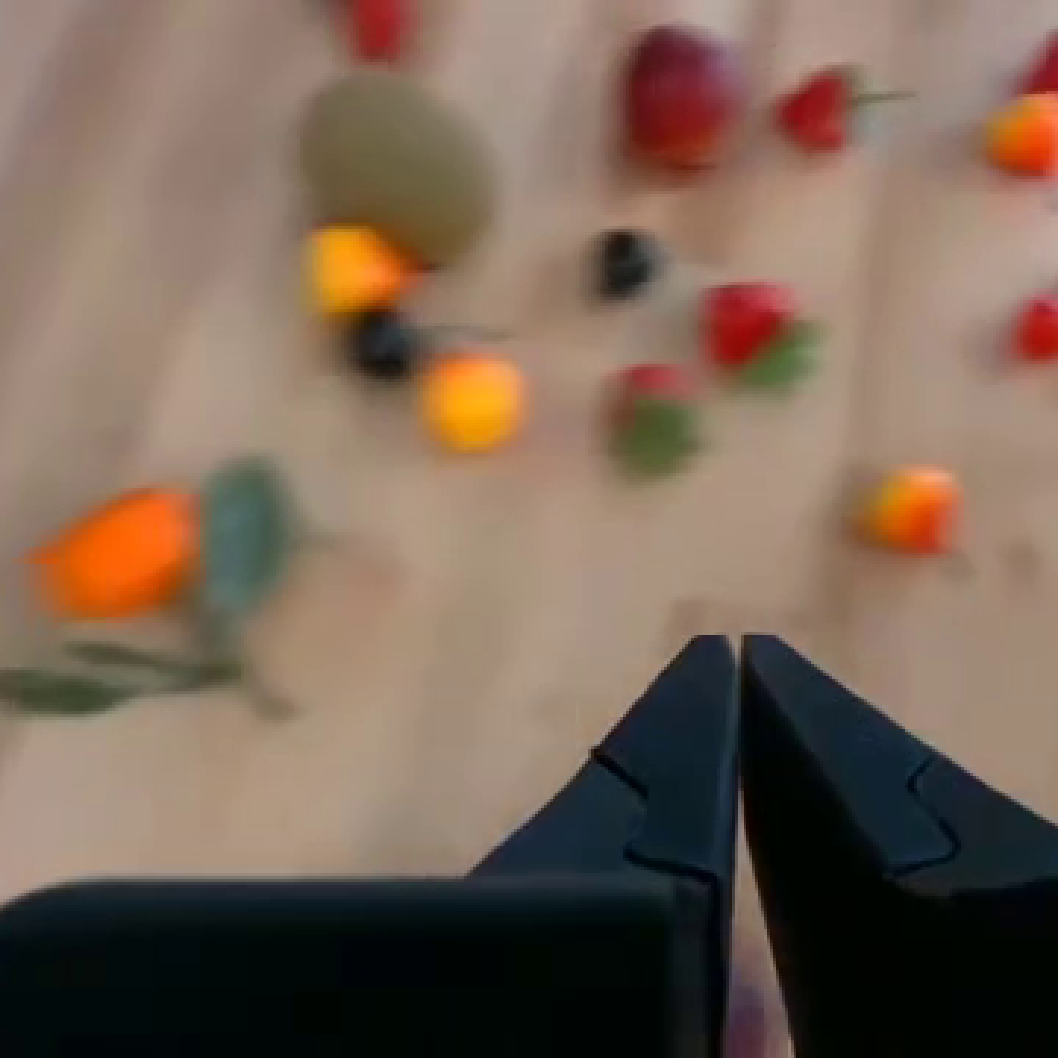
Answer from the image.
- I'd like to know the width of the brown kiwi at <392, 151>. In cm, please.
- 6.4 cm
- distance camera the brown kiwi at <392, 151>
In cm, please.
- I'd say 30.5 cm.
